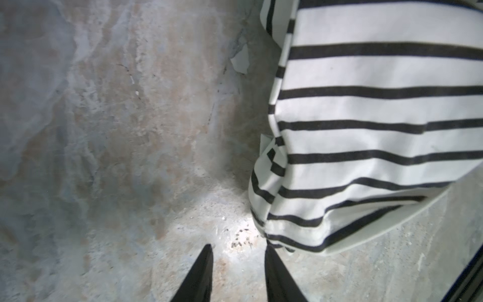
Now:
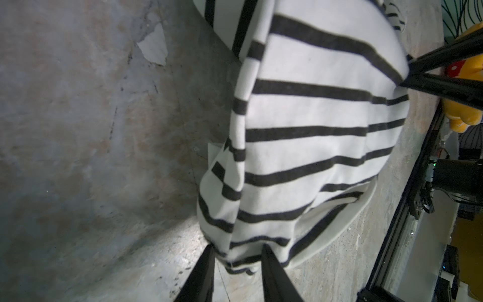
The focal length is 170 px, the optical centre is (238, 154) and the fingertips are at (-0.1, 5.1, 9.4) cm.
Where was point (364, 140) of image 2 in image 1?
[418, 138]
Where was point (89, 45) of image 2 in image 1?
[203, 62]
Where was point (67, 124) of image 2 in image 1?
[187, 113]
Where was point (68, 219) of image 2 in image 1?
[180, 172]
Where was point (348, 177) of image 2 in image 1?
[396, 175]
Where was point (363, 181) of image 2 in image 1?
[425, 185]
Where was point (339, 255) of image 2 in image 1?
[393, 268]
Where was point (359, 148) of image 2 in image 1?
[409, 146]
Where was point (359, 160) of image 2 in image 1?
[410, 159]
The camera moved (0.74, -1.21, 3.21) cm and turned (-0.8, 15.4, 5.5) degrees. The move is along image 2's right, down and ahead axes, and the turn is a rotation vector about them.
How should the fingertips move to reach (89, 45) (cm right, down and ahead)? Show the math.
In image 1: (203, 62)
Lens distortion: small
With the camera's turn undone = (203, 62) rotated by (0.8, -15.4, -5.5) degrees = (140, 55)
Disparity in x = 140 − 89 = 51 px
Pixels from centre = 140 − 238 = -98 px
Depth = (focal length × move right − pixels from centre × move ahead) / disparity = (170 × 0.74 − (-98) × 3.21) / 51 = (125.8 − (-314.58)) / 51 = 440.38 / 51 = 8.6 cm
Right of the camera ≈ -7.6 cm
Down from the camera ≈ -5.2 cm
From the fingertips = (right, down, depth) − fingertips = (-7.6, -5.2, 8.6) − (-0.1, 5.1, 9.4) = (-7.5, -10.3, -0.8) cm
Would closing now pinch that exact spot? no
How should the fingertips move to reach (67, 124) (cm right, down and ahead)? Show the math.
In image 1: (187, 113)
Lens distortion: small
With the camera's turn undone = (187, 113) rotated by (0.8, -15.4, -5.5) degrees = (126, 113)
Disparity in x = 126 − 67 = 59 px
Pixels from centre = 126 − 238 = -112 px
Depth = (focal length × move right − pixels from centre × move ahead) / disparity = (170 × 0.74 − (-112) × 3.21) / 59 = (125.8 − (-359.52)) / 59 = 485.32 / 59 = 8.2 cm
Right of the camera = (x − centre x) × depth / focal length = (67 − 238) × 8.2 / 170 = -8.2 cm
Down from the camera = (y − centre y) × depth / focal length = (124 − 154) × 8.2 / 170 = -1.4 cm
From the fingertips = (right, down, depth) − fingertips = (-8.2, -1.4, 8.2) − (-0.1, 5.1, 9.4) = (-8.1, -6.5, -1.2) cm
Would closing now pinch that exact spot? no
